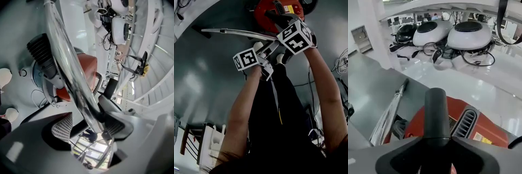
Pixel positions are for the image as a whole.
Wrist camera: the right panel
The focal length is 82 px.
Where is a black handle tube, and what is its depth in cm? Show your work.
Position in the image: (436, 112)
Edge pixels: (437, 137), (438, 88)
Apparent span = sqrt((438 - 437)^2 + (137 - 88)^2) = 49 px
Real span ≈ 6.7 cm
Distance = focal length * real span / apparent span = 82 * 6.7 / 49 = 11.2 cm
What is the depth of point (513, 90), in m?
0.367
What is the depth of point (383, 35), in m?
0.785
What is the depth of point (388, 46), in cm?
91.4
